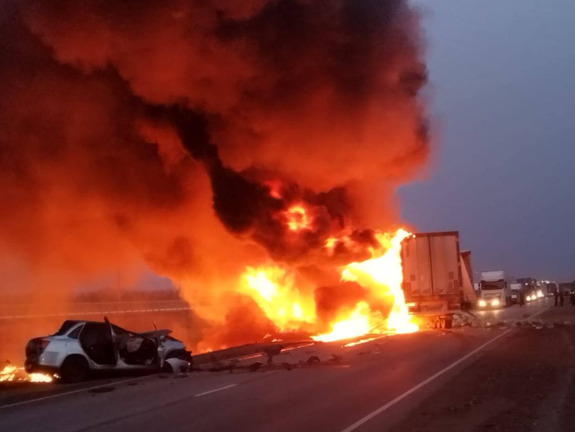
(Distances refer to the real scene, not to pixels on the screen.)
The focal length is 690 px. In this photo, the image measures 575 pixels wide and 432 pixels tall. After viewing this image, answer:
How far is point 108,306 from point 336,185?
24.3m

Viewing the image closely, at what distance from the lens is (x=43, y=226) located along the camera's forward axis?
96.7 feet

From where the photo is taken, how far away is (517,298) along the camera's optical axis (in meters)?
62.3

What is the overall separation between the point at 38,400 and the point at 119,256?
2044 centimetres

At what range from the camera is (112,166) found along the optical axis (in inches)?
1090

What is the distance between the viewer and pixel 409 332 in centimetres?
2519

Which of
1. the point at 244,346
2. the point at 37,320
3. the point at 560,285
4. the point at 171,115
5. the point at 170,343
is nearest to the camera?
the point at 170,343

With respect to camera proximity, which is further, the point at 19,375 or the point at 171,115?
the point at 171,115

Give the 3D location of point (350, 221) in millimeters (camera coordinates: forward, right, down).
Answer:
(26943, 2443, 222)

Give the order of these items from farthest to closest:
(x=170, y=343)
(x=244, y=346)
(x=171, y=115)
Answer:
(x=171, y=115), (x=244, y=346), (x=170, y=343)

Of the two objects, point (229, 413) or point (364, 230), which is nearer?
point (229, 413)

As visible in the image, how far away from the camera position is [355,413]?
9452 mm

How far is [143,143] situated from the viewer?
27.0 m

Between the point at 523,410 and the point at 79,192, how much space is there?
2239cm

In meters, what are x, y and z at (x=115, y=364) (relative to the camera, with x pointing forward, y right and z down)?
(15.30, -3.80, 3.28)

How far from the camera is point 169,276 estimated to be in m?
31.3

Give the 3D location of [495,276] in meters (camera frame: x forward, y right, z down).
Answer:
(54.36, 16.29, 4.77)

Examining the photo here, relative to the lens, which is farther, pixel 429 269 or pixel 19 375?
pixel 429 269

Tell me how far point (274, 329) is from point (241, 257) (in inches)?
143

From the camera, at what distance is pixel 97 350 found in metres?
15.2

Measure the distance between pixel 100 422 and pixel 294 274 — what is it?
18.3 metres

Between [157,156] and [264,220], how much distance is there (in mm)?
5671

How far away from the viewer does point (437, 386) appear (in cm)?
1183
